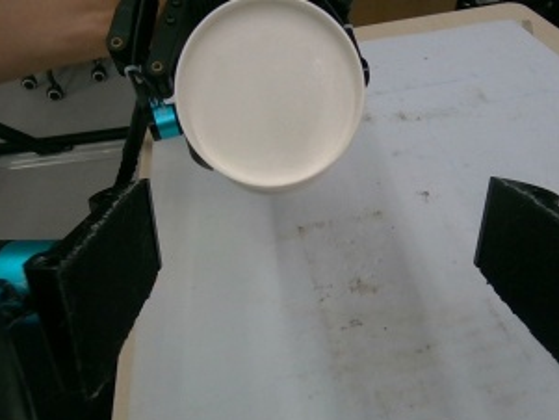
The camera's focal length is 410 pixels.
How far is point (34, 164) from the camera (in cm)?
154.6
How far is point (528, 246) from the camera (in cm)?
8.7
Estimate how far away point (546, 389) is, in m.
0.249
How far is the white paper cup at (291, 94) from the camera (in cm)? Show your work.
Physical size ≈ 5.4 cm
Edges: (175, 94), (363, 94)
Size in the image = 363 - 175 = 188 px
Depth = focal length × physical size / size in the image = 410 × 5.4 / 188 = 11.8 cm
